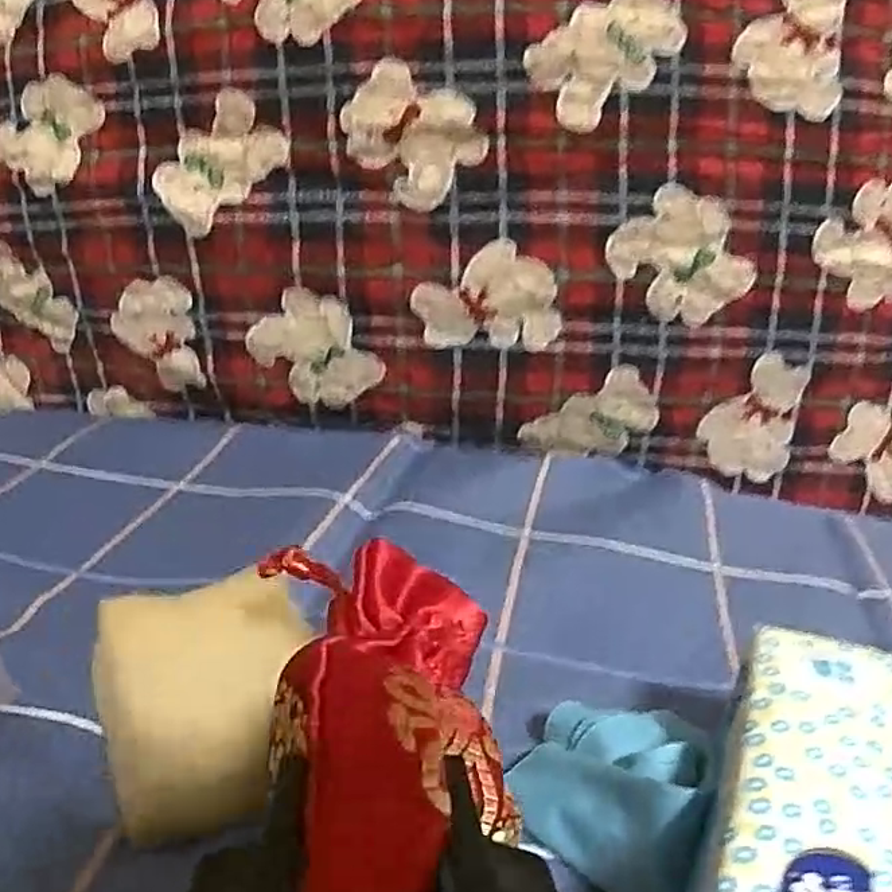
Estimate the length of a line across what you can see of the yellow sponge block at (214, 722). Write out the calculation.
Actual span ≈ 6.4 cm
Endpoints: (187, 592), (235, 820)
Span in pixels = √((235 − 187)² + (820 − 592)²) = 233 px
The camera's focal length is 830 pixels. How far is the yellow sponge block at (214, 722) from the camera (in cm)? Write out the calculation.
Distance = focal length × actual span ÷ span in pixels = 830 × 6.4 ÷ 233 = 22.8 cm
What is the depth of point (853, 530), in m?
0.39
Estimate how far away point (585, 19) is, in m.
0.31
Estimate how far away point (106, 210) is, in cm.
41.6
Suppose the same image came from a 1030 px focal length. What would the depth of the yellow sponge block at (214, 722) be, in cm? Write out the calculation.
Distance = focal length × actual span ÷ span in pixels = 1030 × 6.4 ÷ 233 = 28.3 cm
